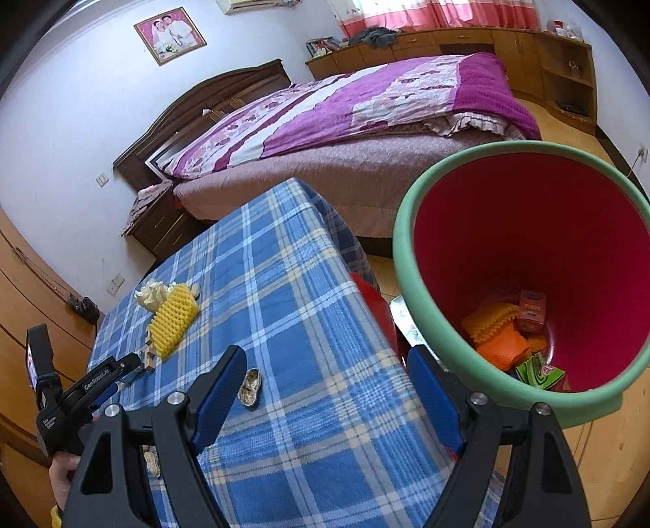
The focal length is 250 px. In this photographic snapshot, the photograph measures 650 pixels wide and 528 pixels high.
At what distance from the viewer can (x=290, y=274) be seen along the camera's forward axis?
236 millimetres

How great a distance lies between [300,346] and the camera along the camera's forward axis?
0.598 ft

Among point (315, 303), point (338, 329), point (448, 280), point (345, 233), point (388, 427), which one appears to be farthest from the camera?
point (345, 233)

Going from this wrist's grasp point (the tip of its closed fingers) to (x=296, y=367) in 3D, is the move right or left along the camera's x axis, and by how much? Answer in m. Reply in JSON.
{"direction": "left", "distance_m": 0.023}

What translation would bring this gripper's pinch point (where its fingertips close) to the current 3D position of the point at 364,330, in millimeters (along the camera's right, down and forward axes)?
(25, -3, 39)

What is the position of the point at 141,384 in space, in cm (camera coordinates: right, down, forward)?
(-23.3, 12.9, 23.3)

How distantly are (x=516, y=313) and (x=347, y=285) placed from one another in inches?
9.98

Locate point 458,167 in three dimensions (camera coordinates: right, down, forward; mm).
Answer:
(125, -109, 195)

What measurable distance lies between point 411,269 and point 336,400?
0.094 m

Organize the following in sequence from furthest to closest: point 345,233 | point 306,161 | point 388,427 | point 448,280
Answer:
point 306,161 > point 345,233 > point 448,280 > point 388,427

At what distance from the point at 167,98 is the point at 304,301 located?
2380 mm

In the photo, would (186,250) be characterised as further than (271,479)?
Yes

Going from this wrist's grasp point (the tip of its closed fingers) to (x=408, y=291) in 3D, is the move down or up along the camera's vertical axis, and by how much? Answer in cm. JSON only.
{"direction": "up", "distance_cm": 3.1}

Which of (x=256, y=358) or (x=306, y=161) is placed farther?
(x=306, y=161)

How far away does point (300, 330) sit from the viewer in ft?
0.628

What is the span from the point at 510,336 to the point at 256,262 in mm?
335

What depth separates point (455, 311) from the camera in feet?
0.969

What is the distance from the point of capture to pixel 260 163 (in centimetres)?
85.7

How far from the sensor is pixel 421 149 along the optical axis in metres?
0.480

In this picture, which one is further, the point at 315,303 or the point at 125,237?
the point at 125,237

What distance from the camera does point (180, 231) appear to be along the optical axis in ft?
5.087

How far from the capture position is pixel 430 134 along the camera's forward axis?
1.559 feet

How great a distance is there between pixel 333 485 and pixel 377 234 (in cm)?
72.3

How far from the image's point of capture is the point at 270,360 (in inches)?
7.26

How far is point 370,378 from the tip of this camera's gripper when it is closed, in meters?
0.039

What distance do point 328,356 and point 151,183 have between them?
2.117 metres

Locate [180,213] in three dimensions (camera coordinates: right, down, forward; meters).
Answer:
(-1.042, -0.492, 1.522)
